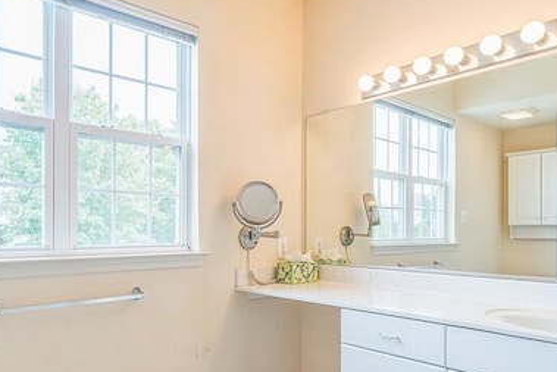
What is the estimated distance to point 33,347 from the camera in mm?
1563

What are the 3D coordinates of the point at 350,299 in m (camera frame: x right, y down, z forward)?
(0.32, 0.51, 1.97)

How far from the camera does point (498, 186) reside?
2.07 m

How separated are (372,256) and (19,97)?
188cm

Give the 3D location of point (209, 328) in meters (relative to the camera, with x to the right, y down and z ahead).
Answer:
(-0.37, 0.75, 2.19)

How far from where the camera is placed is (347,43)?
264 cm

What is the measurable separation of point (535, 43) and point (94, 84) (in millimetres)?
1863

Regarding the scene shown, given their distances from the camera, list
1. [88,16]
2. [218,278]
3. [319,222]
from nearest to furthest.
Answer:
[88,16], [218,278], [319,222]

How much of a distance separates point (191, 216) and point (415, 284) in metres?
1.18

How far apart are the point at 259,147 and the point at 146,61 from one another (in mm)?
778

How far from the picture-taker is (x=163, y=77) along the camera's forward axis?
220 cm

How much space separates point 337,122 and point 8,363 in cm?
208

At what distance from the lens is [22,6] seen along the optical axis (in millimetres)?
1731

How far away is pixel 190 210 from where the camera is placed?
2.20 meters

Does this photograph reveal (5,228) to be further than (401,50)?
No

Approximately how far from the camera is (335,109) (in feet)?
8.74

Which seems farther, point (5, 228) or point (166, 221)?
point (166, 221)

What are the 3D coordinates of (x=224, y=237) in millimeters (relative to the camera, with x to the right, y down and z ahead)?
(-299, 280, 2302)

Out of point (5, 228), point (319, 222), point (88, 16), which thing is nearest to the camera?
point (5, 228)

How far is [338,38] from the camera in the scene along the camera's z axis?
2680mm

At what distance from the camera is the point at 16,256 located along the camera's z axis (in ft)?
5.20

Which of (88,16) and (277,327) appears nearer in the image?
(88,16)

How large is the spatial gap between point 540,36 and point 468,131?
45cm
